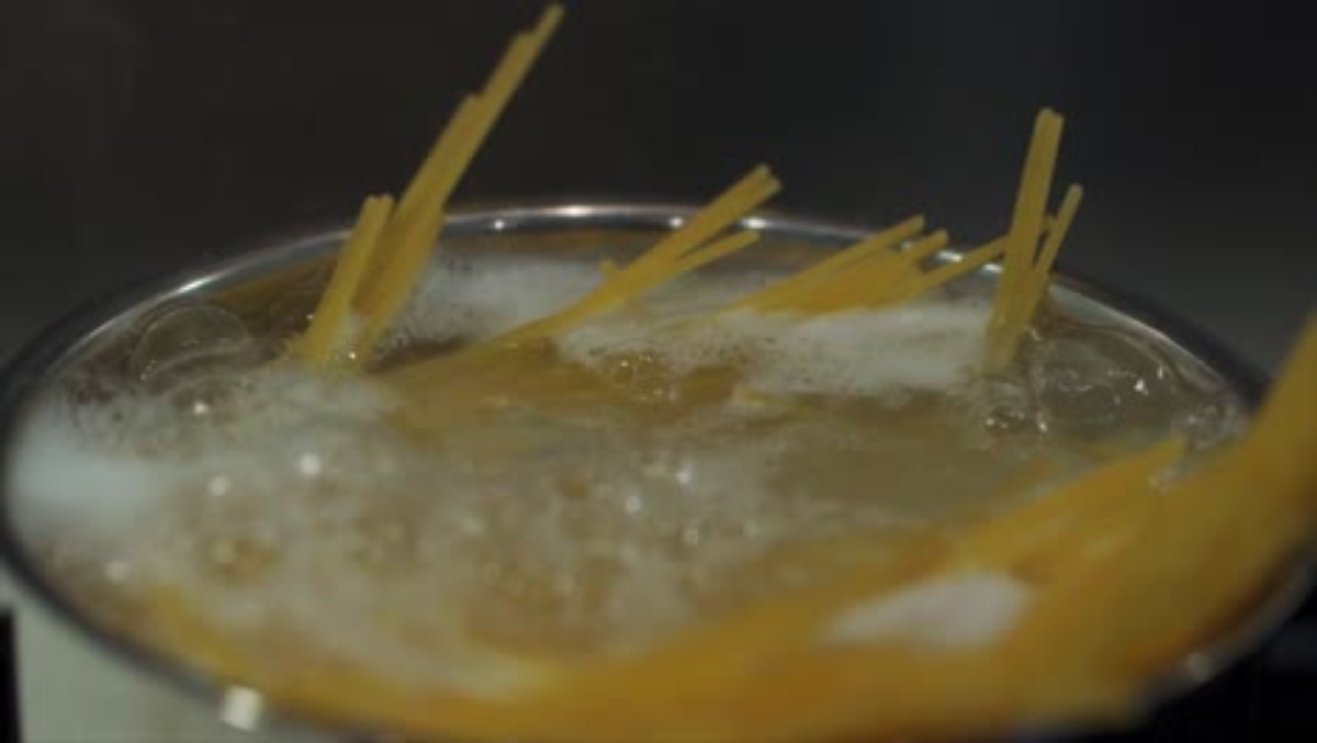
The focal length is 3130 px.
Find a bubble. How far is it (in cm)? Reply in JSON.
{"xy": [1098, 384], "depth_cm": 46.7}
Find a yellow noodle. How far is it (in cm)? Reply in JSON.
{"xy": [1022, 240], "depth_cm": 46.7}
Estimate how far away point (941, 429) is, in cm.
45.1
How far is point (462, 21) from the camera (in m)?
0.56
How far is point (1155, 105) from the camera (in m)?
0.57
